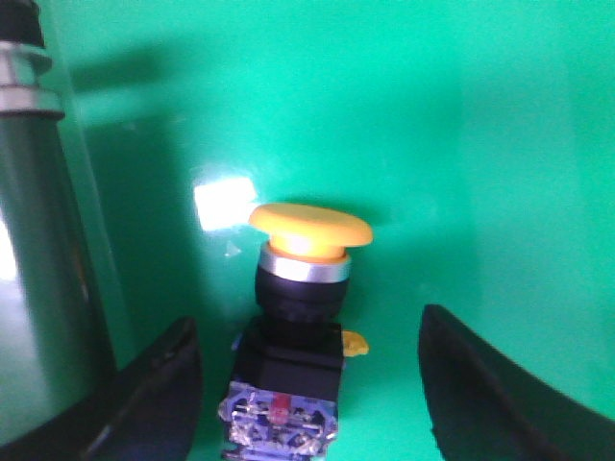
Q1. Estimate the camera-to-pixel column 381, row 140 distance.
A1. 16.4 centimetres.

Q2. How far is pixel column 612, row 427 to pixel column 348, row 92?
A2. 12.4 centimetres.

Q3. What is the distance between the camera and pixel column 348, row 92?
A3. 16.2 centimetres.

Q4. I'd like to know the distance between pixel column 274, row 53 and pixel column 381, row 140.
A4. 4.7 centimetres.

